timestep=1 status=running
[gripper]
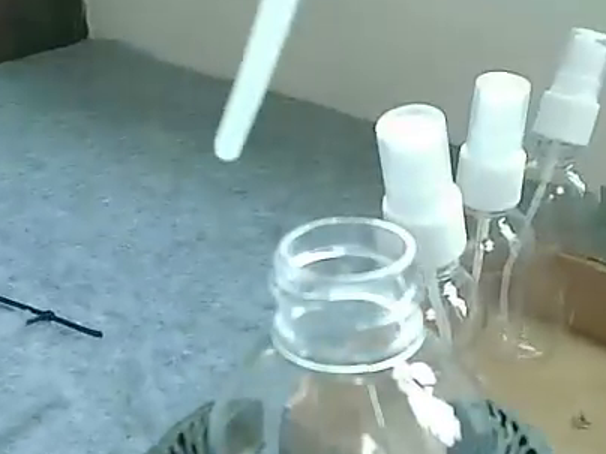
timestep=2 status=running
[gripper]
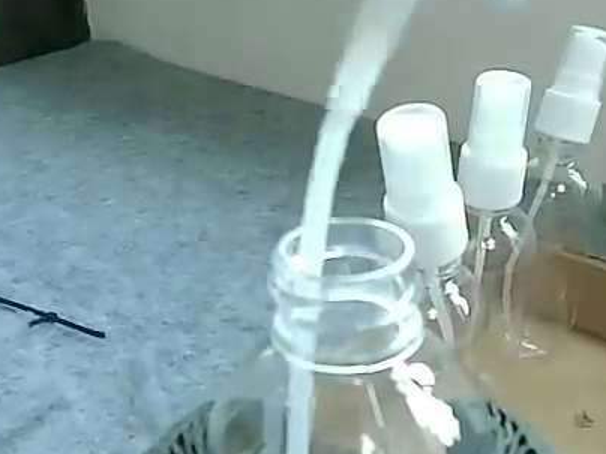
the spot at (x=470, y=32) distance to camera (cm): 47
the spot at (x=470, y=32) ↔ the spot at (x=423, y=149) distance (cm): 34
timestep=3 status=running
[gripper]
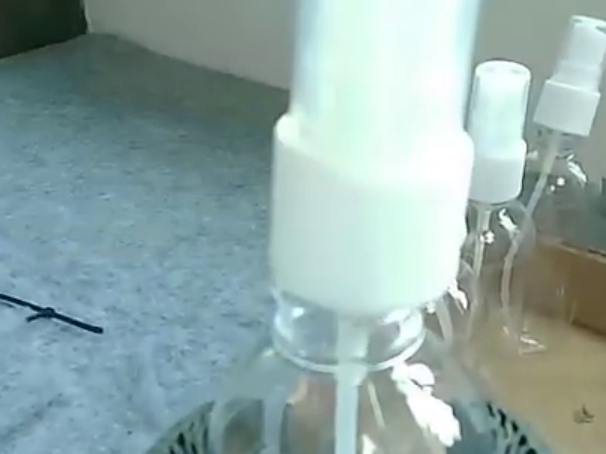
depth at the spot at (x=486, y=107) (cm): 21
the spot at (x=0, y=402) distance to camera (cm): 30
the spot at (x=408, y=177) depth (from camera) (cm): 8
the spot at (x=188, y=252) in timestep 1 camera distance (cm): 40
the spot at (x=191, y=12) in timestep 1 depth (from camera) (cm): 65
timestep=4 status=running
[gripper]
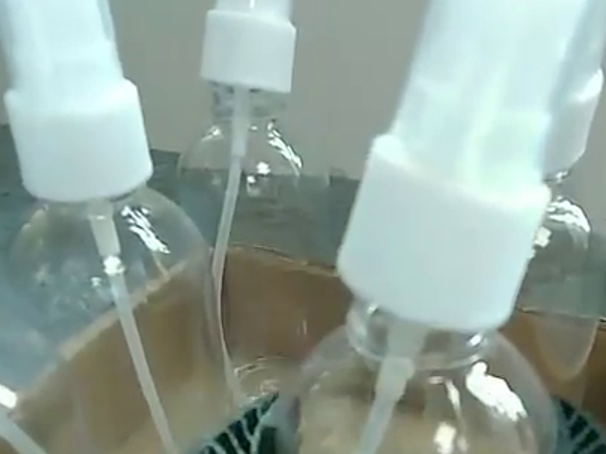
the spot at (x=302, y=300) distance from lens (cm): 21
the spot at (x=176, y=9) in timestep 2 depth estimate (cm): 66
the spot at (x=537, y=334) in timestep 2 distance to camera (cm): 31
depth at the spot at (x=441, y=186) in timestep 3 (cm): 8
